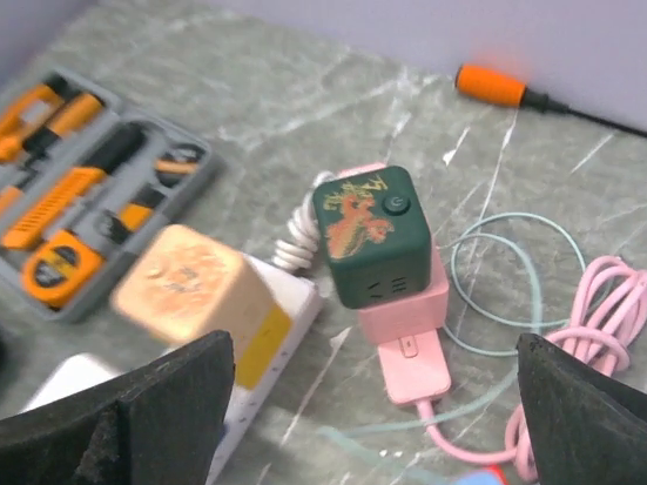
### How far should I advance the hand so its fingertips are level with the white power strip at (85, 370)?
4.3 centimetres

### Must the end effector translate rightward to align with the white power strip at (85, 370)? Answer yes or no.
no

